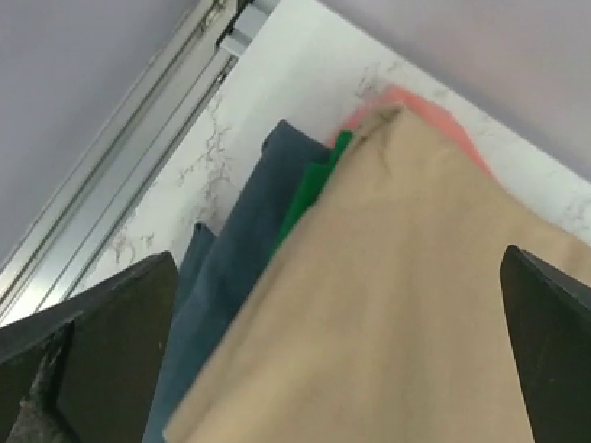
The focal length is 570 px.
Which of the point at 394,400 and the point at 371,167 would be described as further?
the point at 394,400

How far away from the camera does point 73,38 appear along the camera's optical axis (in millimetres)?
275

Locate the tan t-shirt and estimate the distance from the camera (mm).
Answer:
(407, 325), 293 mm

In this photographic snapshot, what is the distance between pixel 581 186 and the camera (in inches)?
16.30

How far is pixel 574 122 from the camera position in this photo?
14.67 inches

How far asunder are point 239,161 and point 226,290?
10.2cm

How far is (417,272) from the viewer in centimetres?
29.3

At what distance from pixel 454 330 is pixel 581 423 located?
20.5 centimetres

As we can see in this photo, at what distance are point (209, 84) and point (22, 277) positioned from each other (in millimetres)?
169

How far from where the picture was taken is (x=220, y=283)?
0.312 metres

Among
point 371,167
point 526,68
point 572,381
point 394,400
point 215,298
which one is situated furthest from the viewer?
point 526,68

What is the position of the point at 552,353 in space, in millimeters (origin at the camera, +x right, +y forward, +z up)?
(53, 114, -27)

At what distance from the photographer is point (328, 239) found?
0.271m

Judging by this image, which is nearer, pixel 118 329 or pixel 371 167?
pixel 118 329

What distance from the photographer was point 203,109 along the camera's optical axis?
0.384 metres

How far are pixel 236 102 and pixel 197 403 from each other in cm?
20.0

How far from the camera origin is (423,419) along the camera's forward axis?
0.294 metres

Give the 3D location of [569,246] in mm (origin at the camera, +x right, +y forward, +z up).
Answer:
(154, 306, -14)
